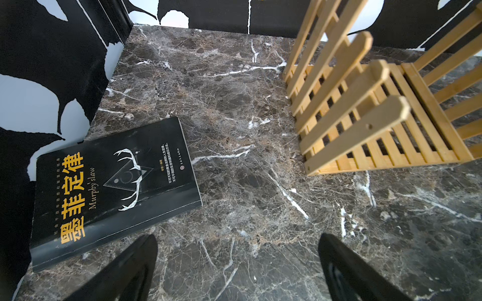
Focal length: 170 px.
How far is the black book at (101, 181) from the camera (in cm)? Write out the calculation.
Real span ≈ 14.6 cm
Edge pixels: (89, 141), (119, 237)
Apparent span = √((119 − 89)² + (237 − 141)²) = 101 px
Depth = focal length × real span ÷ apparent span = 170 × 14.6 ÷ 101 = 24.6 cm
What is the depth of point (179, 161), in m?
0.262
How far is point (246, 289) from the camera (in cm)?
21.7
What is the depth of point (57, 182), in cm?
24.0
